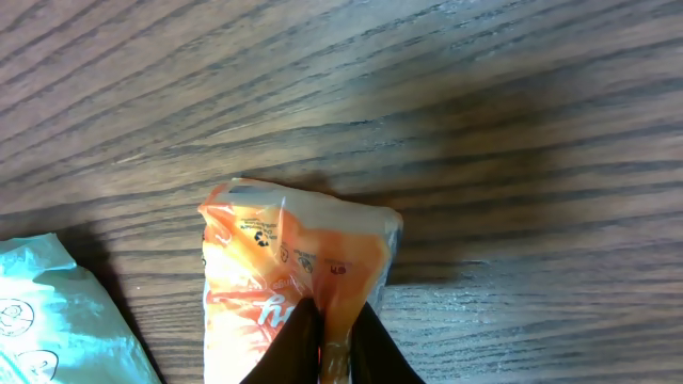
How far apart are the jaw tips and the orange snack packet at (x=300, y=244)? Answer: 2.4 cm
